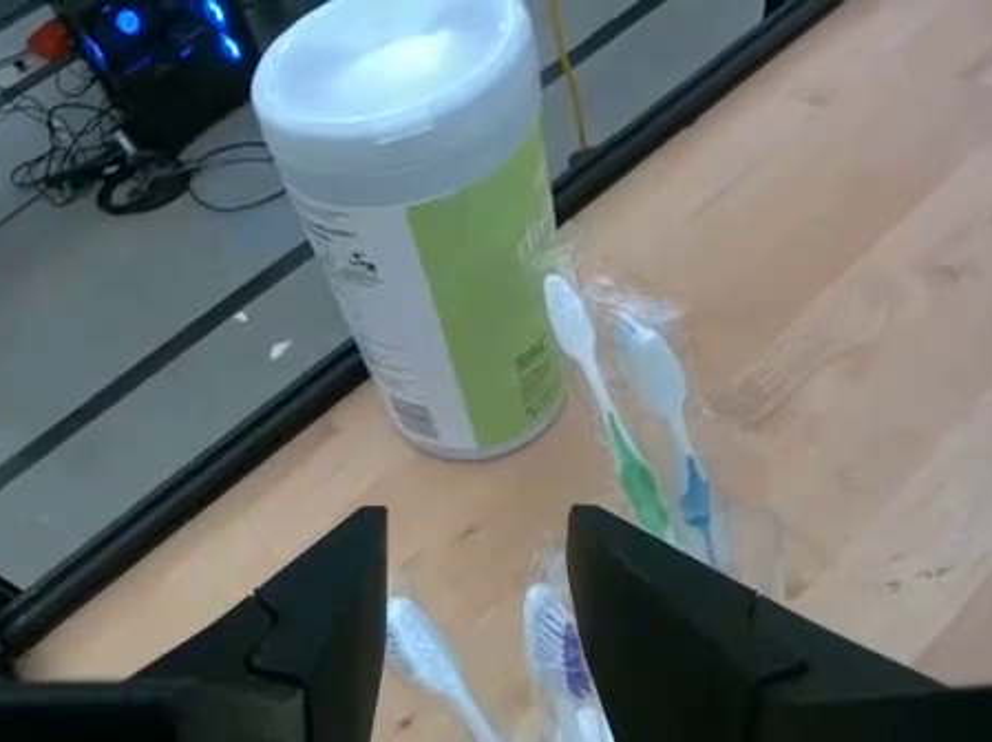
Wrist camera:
what is distance of the white lid located at (394, 76) to the camera
Reply in plain English.
9.5 inches, roughly.
teleop check: sideways distance from claw to the white lid located at (394, 76)? Reply in plain English.
Estimate: 0.6 inches to the left.
